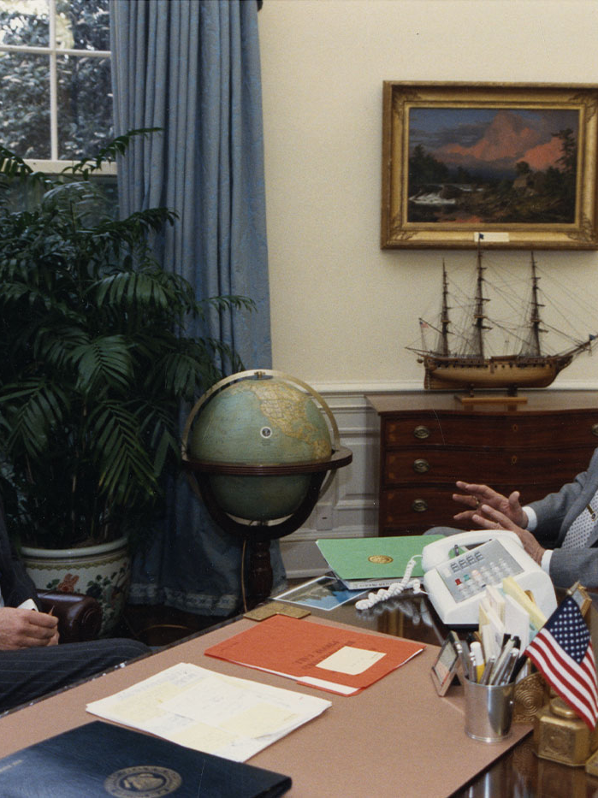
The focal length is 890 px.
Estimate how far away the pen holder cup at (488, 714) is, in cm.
139.9
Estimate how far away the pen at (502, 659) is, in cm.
139.1
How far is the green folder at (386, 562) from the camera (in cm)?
227.7
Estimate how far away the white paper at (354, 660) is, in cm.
172.0
